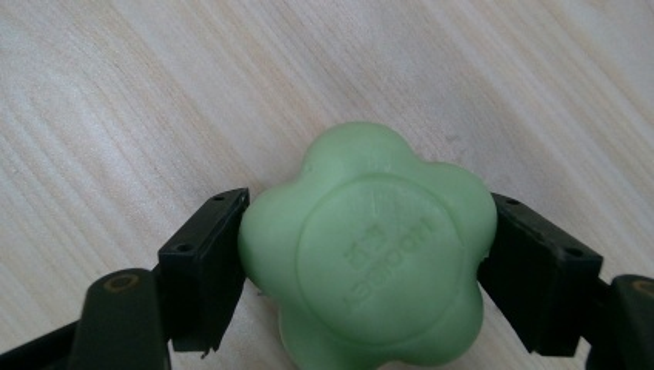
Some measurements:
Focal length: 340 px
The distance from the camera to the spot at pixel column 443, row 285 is 7 cm.
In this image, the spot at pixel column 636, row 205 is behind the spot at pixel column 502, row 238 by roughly 4 cm.
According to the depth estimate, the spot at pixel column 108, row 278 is 6 cm from the camera.
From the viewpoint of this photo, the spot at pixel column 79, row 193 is 10 cm away.
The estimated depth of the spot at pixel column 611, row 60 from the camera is 12 cm.
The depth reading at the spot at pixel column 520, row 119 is 11 cm.
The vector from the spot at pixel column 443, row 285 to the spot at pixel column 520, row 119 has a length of 8 cm.
